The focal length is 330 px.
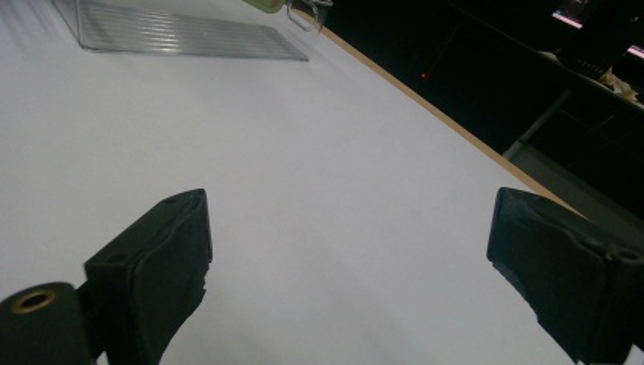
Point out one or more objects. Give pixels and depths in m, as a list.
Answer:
- tray (183, 29): 0.349 m

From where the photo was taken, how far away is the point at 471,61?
165.5cm

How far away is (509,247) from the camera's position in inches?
3.37

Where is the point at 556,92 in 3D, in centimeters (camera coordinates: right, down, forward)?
(98.3, -37.7, 136.9)

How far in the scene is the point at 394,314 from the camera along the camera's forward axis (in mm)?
185

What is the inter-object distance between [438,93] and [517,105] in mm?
429

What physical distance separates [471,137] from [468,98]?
1332 mm

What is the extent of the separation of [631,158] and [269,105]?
175.7cm

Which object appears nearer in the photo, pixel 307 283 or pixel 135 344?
pixel 135 344

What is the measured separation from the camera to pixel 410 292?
202 millimetres

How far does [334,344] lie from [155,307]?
0.12 m

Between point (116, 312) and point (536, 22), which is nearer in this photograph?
point (116, 312)

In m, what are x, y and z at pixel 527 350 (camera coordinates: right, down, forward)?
(0.127, 0.104, 0.202)

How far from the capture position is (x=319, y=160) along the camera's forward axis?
26.9cm

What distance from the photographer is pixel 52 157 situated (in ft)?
0.58

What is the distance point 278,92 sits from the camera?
33.0 centimetres

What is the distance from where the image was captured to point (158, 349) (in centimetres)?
6.6

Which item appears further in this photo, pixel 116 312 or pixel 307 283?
pixel 307 283
